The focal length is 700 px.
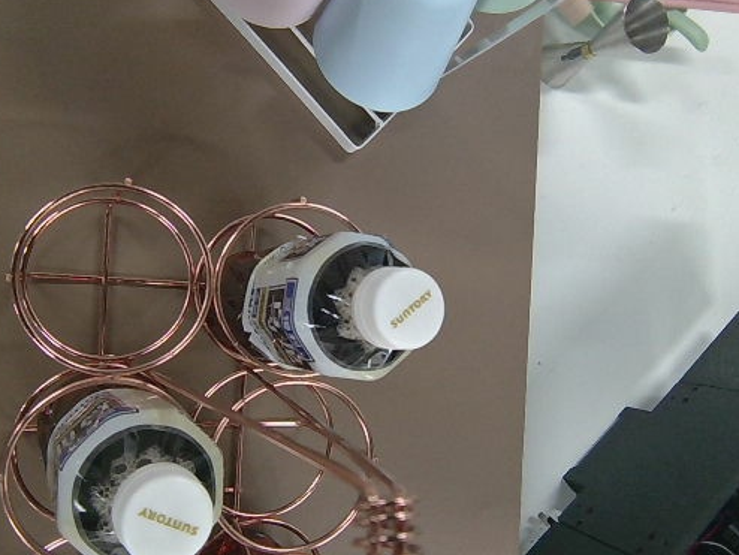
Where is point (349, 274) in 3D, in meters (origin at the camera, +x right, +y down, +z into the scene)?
(-0.008, -0.001, 0.281)

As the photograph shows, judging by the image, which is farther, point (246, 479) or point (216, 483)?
point (246, 479)

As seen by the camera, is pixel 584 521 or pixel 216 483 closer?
pixel 216 483

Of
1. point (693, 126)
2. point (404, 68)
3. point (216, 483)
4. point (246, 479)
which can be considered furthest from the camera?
point (693, 126)

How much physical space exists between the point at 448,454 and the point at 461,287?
0.395 feet

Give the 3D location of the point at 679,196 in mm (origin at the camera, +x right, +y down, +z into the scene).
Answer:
(318, -83, 732)

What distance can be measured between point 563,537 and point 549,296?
21.5 centimetres

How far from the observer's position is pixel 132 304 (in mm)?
420

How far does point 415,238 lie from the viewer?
497 mm

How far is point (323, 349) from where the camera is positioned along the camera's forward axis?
10.98 inches

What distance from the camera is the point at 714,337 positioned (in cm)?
74.2

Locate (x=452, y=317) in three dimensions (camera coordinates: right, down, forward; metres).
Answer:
(0.060, 0.029, 0.507)

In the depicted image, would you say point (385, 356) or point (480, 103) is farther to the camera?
point (480, 103)

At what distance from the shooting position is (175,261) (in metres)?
0.43

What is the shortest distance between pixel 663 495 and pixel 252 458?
0.34 metres

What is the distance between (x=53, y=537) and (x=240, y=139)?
0.27m

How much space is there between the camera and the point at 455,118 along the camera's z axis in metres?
0.51

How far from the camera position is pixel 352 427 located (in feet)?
1.56

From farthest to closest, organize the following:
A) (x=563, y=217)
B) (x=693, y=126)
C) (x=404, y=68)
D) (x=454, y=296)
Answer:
1. (x=693, y=126)
2. (x=563, y=217)
3. (x=454, y=296)
4. (x=404, y=68)

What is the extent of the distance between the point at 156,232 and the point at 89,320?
67 mm

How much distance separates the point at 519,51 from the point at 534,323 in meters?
0.25

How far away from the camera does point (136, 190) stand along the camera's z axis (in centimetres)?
40.9

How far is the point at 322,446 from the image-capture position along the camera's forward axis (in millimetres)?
467
